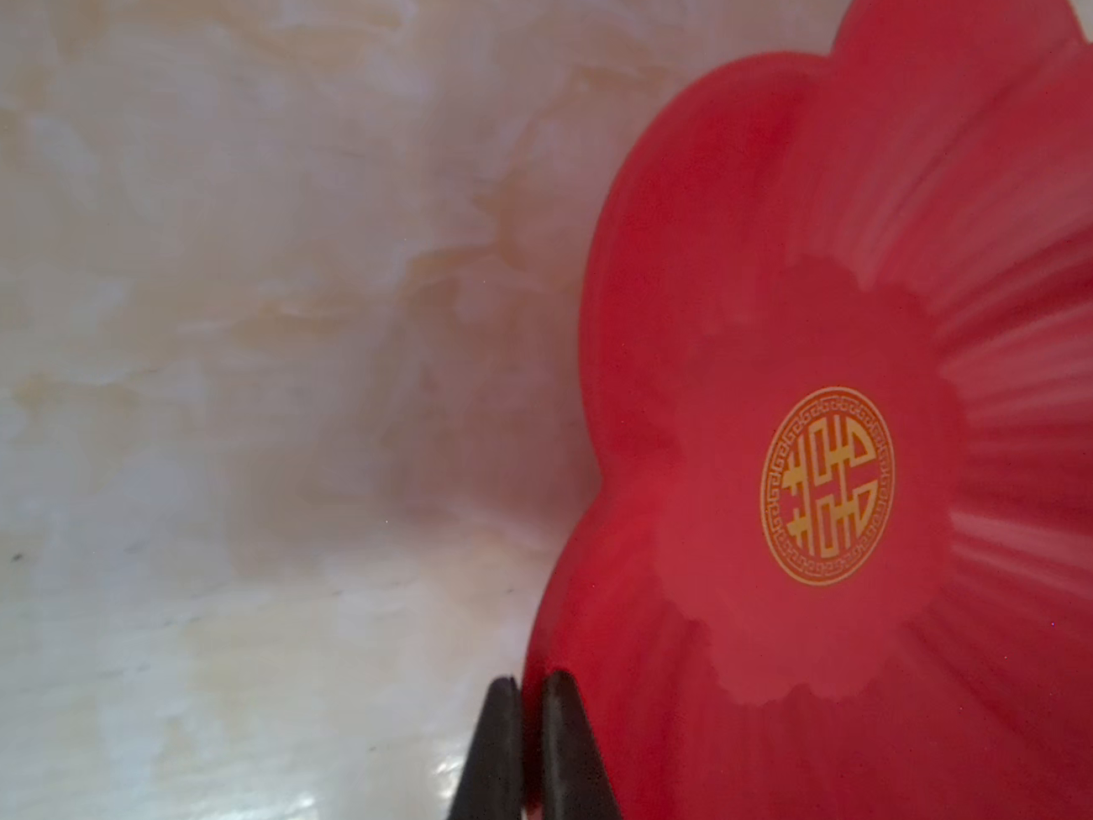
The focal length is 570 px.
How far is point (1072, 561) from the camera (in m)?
0.192
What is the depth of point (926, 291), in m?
0.179
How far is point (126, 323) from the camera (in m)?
0.105
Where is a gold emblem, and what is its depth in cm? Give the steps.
Position in the image: (831, 458)
Edge pixels: (827, 387), (827, 584)
Size in pixels = 584 − 387 = 197 px
True size ≈ 5.9 cm
Distance = focal length × true size ÷ size in pixels = 570 × 5.9 ÷ 197 = 17.1 cm
